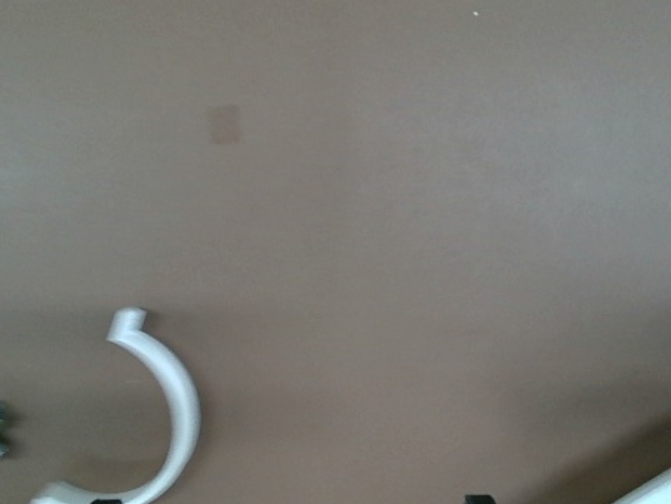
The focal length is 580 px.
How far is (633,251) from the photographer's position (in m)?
0.470

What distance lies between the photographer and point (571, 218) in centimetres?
46.8

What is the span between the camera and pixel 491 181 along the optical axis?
0.467 m

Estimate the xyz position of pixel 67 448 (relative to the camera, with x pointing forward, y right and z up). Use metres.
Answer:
(0.477, -0.229, -0.168)

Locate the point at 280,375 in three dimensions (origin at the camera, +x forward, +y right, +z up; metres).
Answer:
(0.474, -0.046, -0.104)

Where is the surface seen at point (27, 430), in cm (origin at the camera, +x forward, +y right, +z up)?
(47.6, -26.3, -15.2)

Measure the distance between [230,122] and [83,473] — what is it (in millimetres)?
322

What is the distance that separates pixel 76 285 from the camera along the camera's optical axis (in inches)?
18.51

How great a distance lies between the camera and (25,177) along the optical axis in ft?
1.528

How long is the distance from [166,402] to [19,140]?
24.3 cm

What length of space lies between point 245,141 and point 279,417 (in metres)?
0.228

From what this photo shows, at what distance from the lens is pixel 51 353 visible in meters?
0.473

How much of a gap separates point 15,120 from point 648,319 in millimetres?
540

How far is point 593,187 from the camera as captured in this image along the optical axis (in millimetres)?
467

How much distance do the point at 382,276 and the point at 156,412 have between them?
0.223 metres

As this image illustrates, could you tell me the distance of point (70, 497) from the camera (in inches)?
18.39

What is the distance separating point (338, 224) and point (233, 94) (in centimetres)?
13.2

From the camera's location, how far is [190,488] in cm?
47.8
